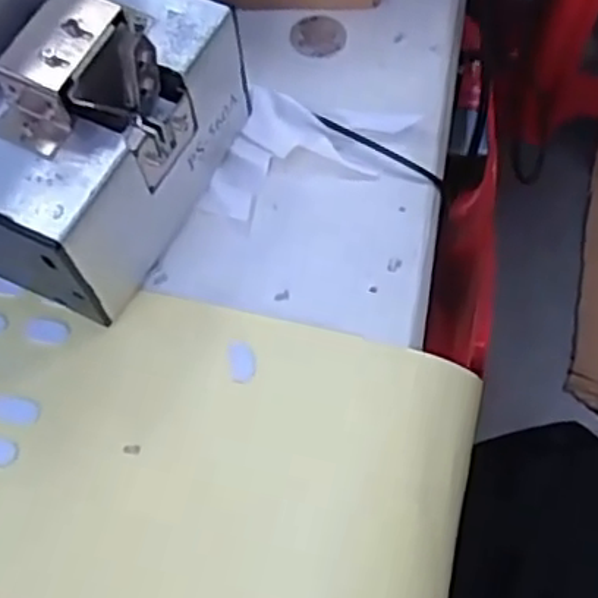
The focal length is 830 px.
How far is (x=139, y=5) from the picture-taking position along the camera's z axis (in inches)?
13.48

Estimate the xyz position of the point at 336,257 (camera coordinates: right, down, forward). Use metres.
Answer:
(0.018, -0.020, 0.383)

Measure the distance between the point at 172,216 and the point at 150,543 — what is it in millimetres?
143

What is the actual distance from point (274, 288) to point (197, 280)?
1.37 inches

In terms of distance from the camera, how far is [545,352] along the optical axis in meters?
1.144

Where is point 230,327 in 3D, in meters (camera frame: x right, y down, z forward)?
(-0.028, 0.012, 0.366)

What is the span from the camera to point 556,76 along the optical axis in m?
1.198

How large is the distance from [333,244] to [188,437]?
108mm

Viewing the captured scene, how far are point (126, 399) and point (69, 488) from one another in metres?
0.040

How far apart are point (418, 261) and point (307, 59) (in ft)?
0.416

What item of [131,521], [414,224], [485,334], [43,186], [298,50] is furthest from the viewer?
[485,334]

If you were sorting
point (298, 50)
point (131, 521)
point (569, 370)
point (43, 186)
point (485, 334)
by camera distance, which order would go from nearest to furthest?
point (43, 186), point (131, 521), point (298, 50), point (485, 334), point (569, 370)

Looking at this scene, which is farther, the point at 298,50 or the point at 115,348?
the point at 298,50

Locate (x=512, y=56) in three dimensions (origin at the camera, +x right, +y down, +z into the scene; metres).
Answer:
(0.312, -0.354, 1.167)

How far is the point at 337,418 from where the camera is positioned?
1.175 ft

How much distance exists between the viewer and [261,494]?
0.350 meters

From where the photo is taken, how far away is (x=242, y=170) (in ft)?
1.315

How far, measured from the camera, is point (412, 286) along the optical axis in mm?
376

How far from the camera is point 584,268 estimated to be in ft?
3.914

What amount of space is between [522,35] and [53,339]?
0.971 meters

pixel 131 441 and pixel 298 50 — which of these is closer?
pixel 131 441

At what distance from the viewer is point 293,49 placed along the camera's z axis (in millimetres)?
431

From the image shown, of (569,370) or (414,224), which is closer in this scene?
(414,224)
